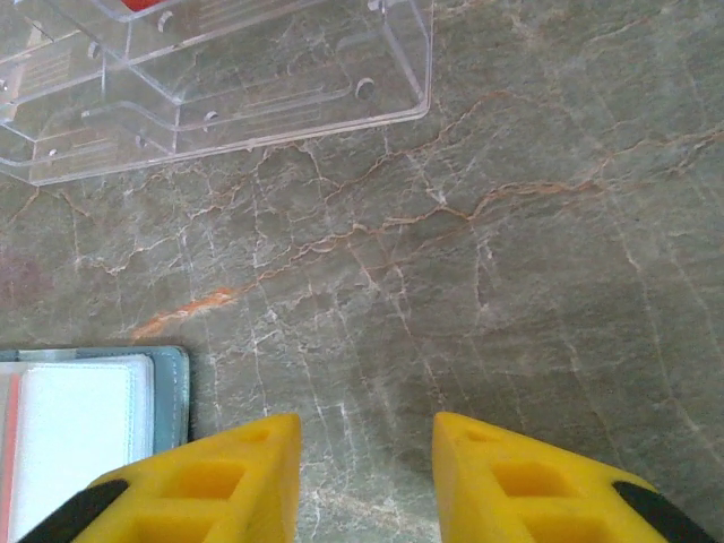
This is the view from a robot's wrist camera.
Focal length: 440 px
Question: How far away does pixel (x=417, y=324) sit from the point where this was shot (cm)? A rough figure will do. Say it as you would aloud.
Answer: twelve centimetres

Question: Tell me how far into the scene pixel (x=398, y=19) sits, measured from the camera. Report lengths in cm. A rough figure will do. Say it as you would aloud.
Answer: thirteen centimetres

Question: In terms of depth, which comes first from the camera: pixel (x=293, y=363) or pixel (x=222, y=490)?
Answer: pixel (x=222, y=490)

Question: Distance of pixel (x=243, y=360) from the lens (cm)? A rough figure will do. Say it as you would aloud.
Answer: fourteen centimetres

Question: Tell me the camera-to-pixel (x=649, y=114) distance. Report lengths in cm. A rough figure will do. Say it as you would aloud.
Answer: ten centimetres

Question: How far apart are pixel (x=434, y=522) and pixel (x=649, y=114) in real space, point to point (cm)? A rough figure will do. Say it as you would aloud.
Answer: eleven centimetres

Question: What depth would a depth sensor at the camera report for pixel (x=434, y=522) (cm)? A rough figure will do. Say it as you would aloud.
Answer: eleven centimetres

